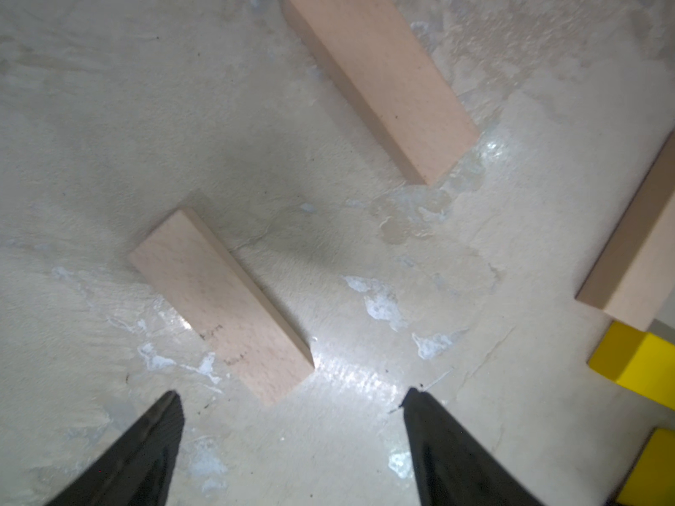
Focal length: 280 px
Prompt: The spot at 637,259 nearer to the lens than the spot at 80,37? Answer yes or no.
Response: no

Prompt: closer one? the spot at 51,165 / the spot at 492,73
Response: the spot at 51,165

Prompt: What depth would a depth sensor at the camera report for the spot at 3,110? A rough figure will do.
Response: 4 in

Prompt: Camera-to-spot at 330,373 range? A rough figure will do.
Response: 6 in

